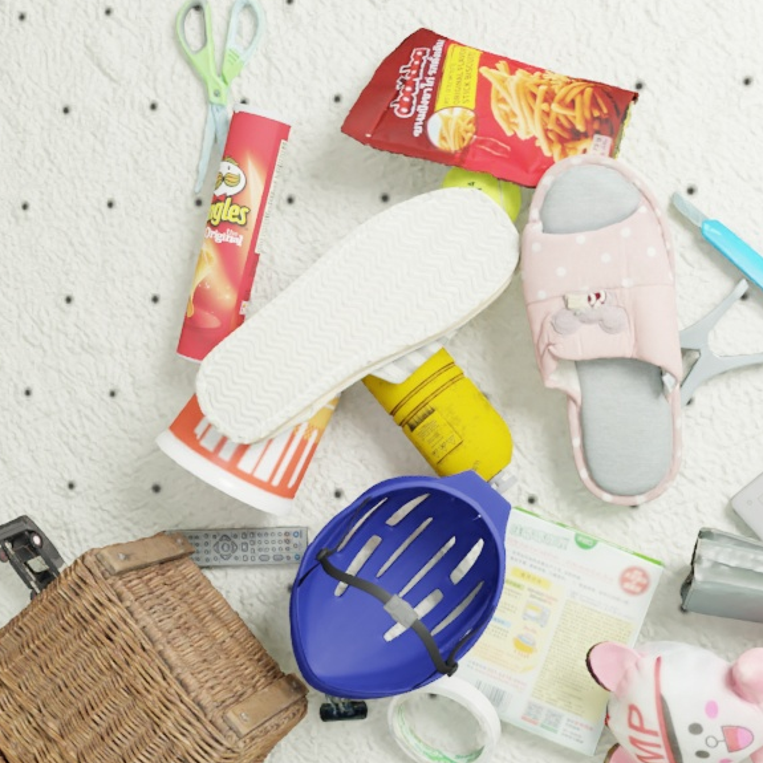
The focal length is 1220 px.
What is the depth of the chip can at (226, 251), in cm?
101.9
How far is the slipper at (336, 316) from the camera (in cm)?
92.5
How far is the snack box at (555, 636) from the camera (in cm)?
99.0
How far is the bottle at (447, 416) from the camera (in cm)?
97.9
